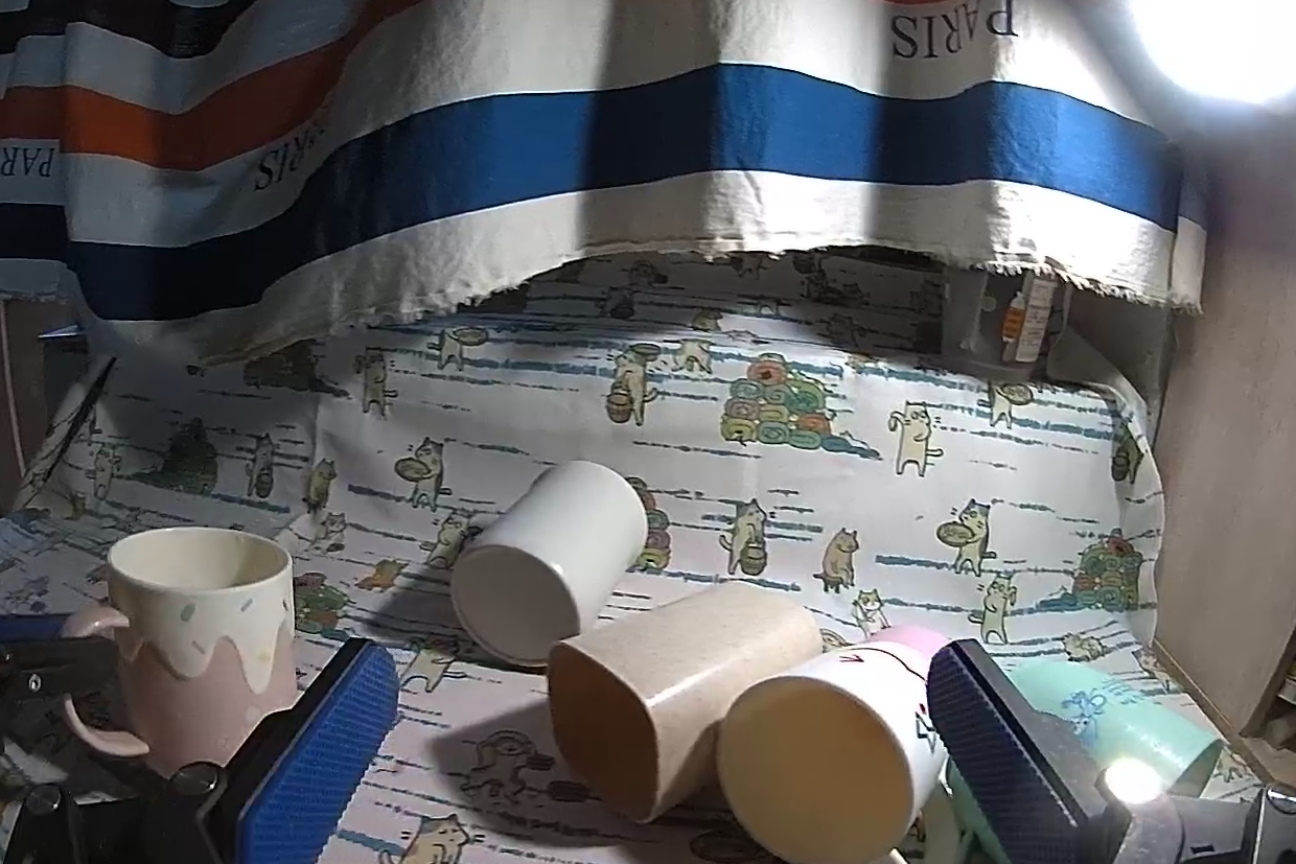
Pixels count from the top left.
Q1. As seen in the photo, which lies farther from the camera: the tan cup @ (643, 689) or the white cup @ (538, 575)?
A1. the white cup

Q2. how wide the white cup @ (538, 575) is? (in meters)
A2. roughly 0.070 m

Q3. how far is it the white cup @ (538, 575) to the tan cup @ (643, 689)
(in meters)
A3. roughly 0.106 m

